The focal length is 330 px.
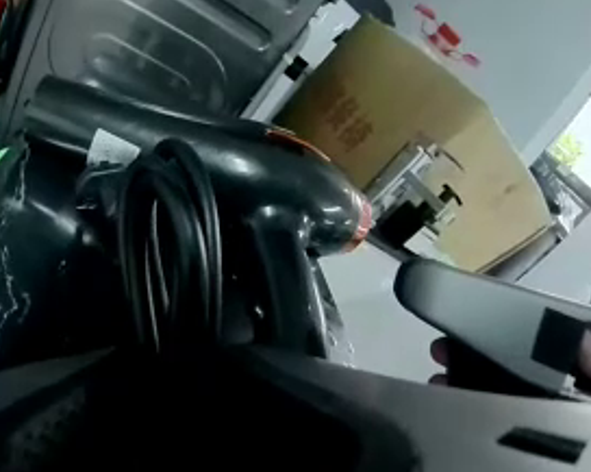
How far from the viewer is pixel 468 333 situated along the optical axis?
0.13 metres

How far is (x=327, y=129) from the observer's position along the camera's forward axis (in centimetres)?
82.6

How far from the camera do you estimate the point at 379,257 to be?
581 millimetres

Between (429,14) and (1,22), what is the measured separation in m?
1.18

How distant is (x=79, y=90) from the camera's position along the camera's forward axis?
12.1 cm

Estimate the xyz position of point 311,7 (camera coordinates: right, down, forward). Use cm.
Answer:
(6.1, -45.7, 59.7)

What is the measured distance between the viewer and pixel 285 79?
1269mm

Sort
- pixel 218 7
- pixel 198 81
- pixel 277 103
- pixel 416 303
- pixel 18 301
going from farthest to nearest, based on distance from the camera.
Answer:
1. pixel 277 103
2. pixel 198 81
3. pixel 218 7
4. pixel 416 303
5. pixel 18 301

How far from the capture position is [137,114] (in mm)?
132

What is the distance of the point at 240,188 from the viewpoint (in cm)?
15.0

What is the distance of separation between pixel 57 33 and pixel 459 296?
0.74 metres

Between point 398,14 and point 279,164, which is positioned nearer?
point 279,164

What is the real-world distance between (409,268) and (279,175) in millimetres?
72

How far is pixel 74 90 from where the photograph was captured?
0.393 feet

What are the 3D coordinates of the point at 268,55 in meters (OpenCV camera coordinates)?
(-0.039, -0.379, 0.640)

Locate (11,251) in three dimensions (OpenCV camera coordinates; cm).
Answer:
(-12.3, 1.1, 11.0)

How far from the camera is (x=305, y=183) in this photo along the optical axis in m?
0.17

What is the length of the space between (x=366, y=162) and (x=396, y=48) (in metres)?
0.30

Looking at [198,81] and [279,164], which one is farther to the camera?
[198,81]

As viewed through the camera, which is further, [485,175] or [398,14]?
[398,14]

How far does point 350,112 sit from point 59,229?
2.455ft

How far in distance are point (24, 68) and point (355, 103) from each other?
0.77m

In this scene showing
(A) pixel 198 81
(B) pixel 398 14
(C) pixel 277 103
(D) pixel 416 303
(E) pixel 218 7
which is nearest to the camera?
(D) pixel 416 303
